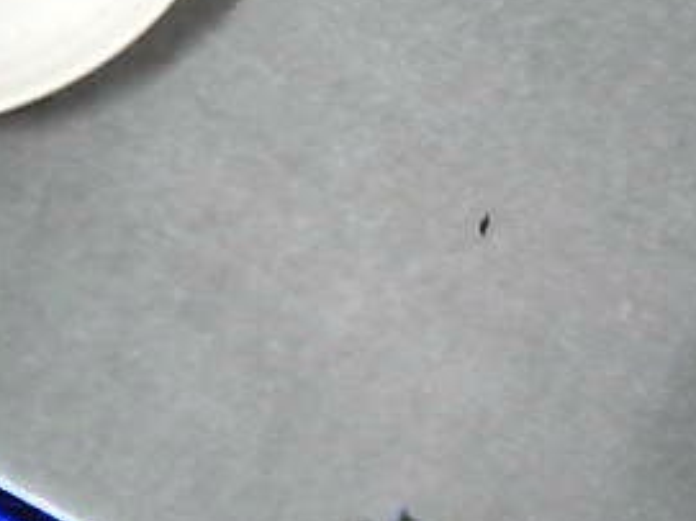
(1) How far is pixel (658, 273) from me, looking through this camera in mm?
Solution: 331 mm
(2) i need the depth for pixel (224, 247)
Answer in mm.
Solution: 329 mm
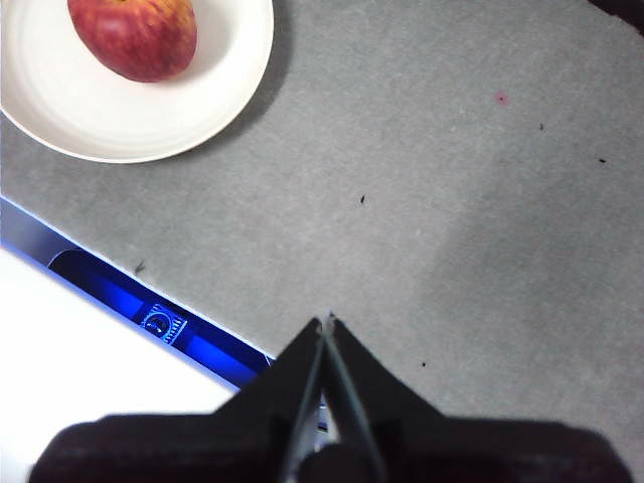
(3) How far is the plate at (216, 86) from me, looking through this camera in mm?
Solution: 331 mm
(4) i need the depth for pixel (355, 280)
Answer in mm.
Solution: 325 mm
